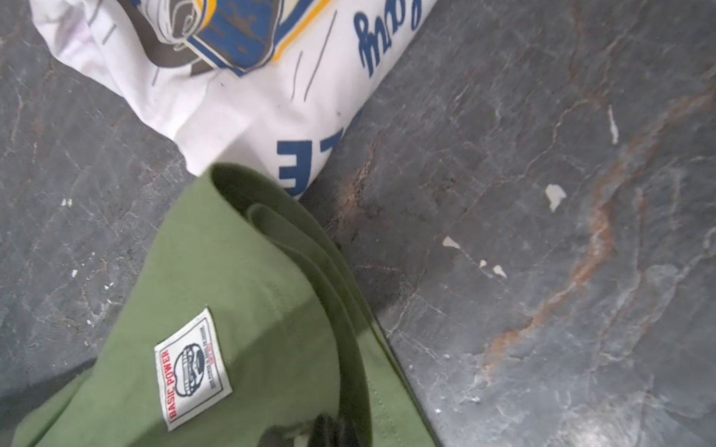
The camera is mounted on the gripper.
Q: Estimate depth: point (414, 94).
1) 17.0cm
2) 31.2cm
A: 1)
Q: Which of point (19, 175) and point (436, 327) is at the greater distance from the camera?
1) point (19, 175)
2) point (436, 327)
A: 1)
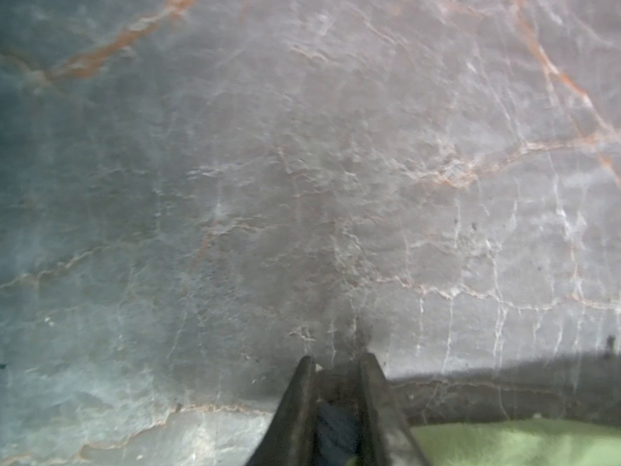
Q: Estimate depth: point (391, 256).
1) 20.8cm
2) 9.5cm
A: 2)
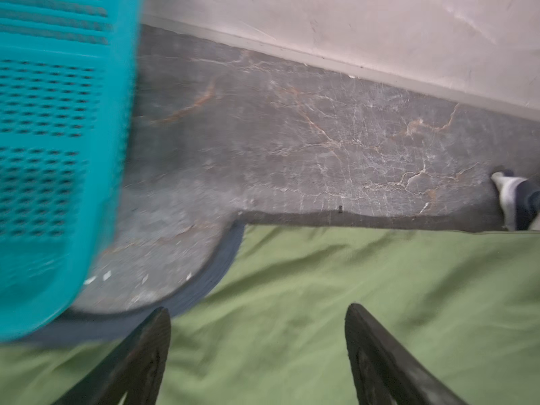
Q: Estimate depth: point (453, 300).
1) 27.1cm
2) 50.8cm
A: 1)
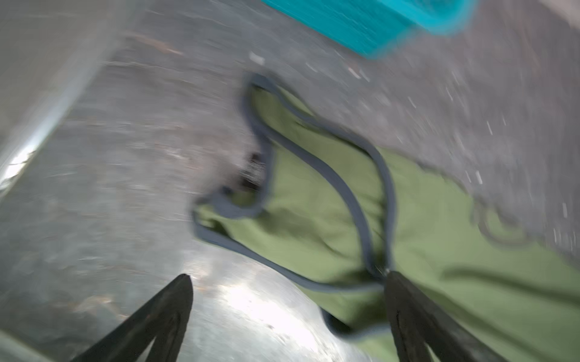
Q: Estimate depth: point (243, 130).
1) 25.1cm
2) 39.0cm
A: 1)
